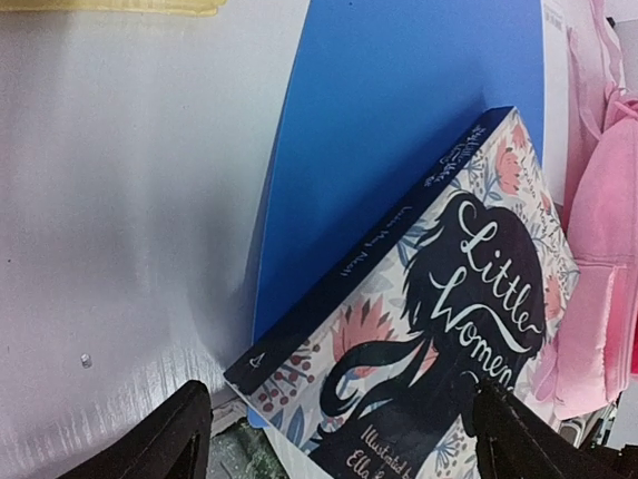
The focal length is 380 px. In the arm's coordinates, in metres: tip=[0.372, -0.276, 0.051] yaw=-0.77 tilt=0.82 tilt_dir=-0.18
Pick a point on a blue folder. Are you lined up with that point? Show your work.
Blue folder: pixel (412, 93)
Going straight down, the gripper lands at: (305, 375)
Offset right in the image: about 0.077 m
Offset up in the image: about 0.103 m
Image right, in the arm's axes = (cos(yaw), sin(yaw)) = (cos(-0.77), sin(-0.77)) = (0.718, -0.696)
Image up, in the arm's axes = (-sin(yaw), cos(yaw)) = (0.696, 0.718)
Move = offset right * image right + offset up * image up = 0.077 * (0.718, -0.696) + 0.103 * (0.696, 0.718) = (0.127, 0.020) m
Target = tip + move = (0.372, -0.276) + (0.127, 0.020) = (0.499, -0.256) m
Distance to move = sqrt(0.127^2 + 0.020^2) = 0.129 m
Lined up (within 0.02 m)? 0.129 >= 0.02, so no
